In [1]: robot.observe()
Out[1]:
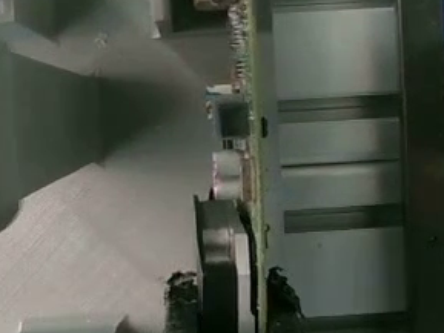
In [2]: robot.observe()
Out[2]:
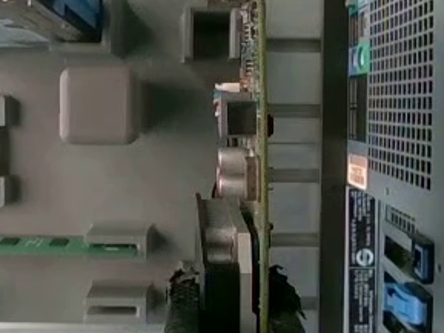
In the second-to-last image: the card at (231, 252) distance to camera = 138 mm
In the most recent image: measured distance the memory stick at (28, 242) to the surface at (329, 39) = 211 mm
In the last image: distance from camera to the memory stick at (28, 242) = 352 mm
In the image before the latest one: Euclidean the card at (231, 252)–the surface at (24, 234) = 103 mm
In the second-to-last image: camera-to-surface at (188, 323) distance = 128 mm
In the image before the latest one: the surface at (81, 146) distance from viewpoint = 174 mm
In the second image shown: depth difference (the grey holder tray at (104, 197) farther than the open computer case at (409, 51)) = 112 mm
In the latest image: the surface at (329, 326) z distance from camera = 368 mm
